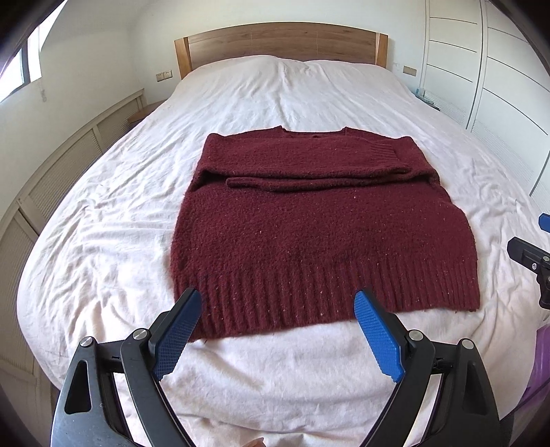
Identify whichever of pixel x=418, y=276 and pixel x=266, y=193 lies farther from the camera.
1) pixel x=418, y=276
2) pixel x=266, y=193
2
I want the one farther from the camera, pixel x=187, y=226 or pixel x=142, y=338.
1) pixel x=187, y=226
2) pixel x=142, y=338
1
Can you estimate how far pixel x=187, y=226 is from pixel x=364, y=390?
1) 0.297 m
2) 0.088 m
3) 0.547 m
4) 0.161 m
1
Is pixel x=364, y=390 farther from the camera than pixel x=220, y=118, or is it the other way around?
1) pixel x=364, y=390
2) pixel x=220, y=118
2
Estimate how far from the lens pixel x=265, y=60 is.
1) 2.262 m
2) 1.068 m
2
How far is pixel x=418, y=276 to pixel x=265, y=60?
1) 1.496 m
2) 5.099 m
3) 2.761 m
1
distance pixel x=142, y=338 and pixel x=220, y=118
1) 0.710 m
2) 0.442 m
1
